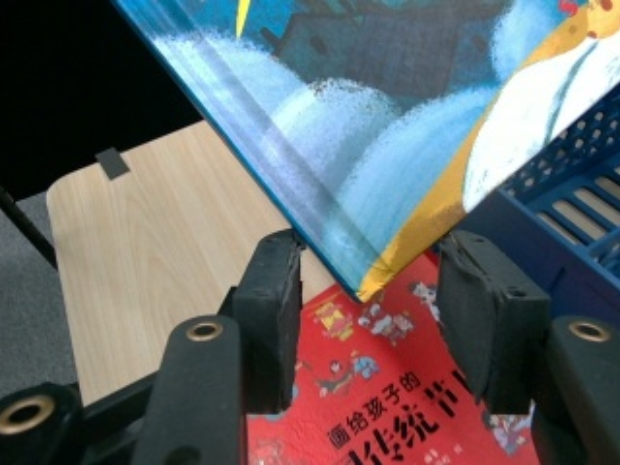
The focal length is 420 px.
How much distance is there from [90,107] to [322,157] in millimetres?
1119

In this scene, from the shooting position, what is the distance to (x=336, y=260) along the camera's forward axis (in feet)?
0.287

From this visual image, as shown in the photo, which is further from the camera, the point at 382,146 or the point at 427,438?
the point at 427,438

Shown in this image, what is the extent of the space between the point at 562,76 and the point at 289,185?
0.083 metres

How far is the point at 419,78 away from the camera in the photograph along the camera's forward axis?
11.3 centimetres

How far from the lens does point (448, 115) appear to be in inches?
3.92

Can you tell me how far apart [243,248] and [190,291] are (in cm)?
5.1

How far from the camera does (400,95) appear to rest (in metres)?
0.112

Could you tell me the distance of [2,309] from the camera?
113.9 cm

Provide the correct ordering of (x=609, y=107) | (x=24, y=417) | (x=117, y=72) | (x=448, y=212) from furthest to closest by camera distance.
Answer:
1. (x=117, y=72)
2. (x=609, y=107)
3. (x=448, y=212)
4. (x=24, y=417)

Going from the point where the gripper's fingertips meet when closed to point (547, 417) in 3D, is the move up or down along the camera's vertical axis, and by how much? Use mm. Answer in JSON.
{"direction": "down", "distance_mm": 24}

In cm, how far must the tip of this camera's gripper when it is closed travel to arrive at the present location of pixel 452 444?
13.5

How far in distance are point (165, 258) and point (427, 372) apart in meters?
0.223

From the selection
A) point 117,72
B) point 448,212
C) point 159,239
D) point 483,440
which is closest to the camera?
point 448,212

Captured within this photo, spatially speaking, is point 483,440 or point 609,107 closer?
point 483,440

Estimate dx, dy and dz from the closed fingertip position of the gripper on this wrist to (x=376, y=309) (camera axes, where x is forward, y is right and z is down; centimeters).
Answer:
(13.2, 2.4, 3.8)

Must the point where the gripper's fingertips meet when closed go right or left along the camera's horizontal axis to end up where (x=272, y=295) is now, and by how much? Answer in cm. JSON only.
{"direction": "left", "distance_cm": 2.1}

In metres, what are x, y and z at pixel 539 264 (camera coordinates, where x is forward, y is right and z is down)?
(0.210, 0.119, 0.016)

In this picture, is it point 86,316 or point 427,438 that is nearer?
point 427,438

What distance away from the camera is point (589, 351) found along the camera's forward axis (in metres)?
0.060

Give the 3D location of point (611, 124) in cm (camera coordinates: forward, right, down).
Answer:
(30.5, 22.8, -8.2)

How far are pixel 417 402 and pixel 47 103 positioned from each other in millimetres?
1085

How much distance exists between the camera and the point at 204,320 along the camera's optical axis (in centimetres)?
7.1

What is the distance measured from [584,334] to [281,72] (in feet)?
0.257

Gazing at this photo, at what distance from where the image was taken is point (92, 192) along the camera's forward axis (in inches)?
16.03

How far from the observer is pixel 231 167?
0.405m

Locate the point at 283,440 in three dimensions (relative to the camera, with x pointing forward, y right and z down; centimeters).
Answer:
(20.8, -1.3, 10.3)
